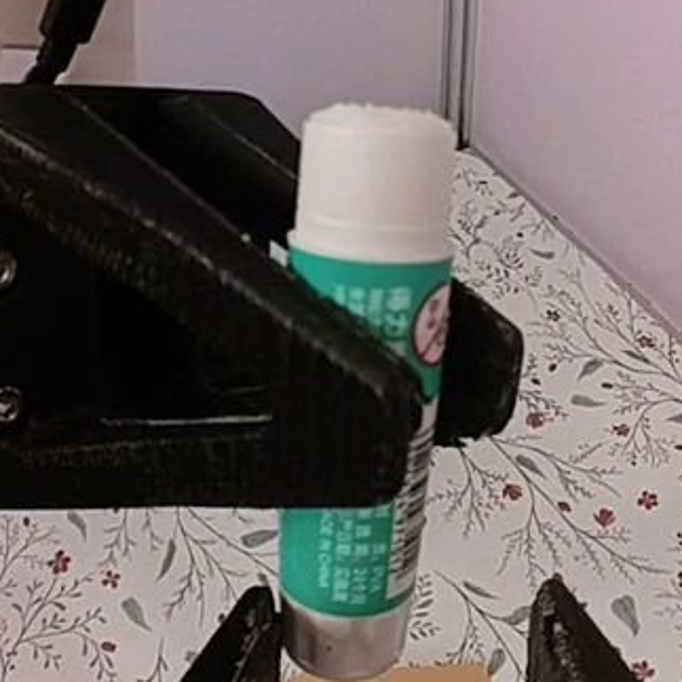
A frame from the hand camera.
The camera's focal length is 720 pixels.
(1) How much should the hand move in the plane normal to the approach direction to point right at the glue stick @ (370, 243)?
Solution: 0.4 cm left, 5.5 cm up
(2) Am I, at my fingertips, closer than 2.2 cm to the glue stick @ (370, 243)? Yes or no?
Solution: no
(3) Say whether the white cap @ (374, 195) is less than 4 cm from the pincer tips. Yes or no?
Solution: no
